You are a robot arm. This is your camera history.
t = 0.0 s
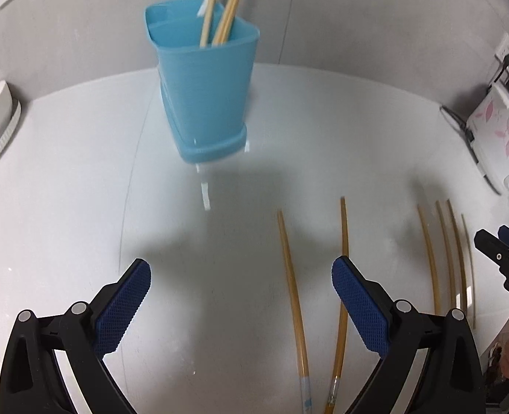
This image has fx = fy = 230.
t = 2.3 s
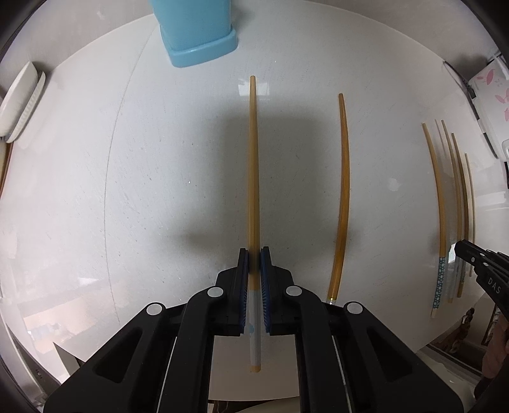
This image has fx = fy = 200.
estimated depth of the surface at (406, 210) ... 14.7 centimeters
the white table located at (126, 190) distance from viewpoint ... 14.7 centimeters
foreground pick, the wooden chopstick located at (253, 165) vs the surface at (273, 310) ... the surface at (273, 310)
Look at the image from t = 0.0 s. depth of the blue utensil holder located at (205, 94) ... 15.3 centimeters
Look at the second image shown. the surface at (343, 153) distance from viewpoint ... 15.1 centimeters
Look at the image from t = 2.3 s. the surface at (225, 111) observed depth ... 15.4 centimeters
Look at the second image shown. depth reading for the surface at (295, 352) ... 13.4 centimeters
